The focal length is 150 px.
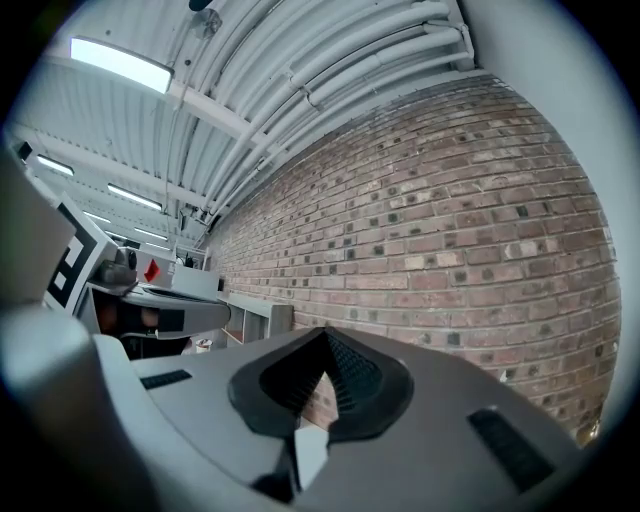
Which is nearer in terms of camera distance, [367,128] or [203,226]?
[367,128]

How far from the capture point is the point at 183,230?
10.101 feet

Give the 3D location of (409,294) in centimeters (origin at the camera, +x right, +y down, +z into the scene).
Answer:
(27.1, 12.2, 43.8)

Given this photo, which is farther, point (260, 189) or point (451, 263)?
point (260, 189)

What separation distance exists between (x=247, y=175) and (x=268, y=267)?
1.156 meters

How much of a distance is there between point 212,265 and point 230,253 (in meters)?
0.928

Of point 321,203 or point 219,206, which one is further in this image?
point 219,206

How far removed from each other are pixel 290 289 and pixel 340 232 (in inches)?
15.74

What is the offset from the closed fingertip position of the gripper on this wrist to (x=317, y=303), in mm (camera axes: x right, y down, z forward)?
(-22, 159, 550)

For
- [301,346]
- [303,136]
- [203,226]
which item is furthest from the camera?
[203,226]

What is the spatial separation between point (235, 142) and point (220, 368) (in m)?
2.077

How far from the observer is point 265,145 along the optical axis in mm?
1048

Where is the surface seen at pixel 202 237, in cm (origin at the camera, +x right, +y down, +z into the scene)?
(-306.7, -46.8, 321.6)

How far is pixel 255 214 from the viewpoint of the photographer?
1395mm

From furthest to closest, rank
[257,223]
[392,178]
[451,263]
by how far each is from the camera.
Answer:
[257,223] > [392,178] > [451,263]

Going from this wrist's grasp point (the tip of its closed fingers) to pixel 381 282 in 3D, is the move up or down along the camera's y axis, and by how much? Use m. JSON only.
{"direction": "down", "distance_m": 0.040}

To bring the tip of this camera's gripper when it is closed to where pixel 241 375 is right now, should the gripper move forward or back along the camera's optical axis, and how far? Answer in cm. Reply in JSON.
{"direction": "back", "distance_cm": 6.1}

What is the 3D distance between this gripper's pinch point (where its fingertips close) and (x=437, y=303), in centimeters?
44.7

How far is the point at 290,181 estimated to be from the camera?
1.113 m

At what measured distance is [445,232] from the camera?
15.97 inches

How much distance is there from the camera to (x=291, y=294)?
0.775 meters

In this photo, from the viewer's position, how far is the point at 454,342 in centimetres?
31.6

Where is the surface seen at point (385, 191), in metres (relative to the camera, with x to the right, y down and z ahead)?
(0.255, -0.268, 0.577)

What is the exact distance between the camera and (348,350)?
0.077m

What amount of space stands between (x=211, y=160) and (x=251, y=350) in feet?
8.031

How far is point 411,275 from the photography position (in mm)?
448

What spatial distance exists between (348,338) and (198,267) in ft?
10.573
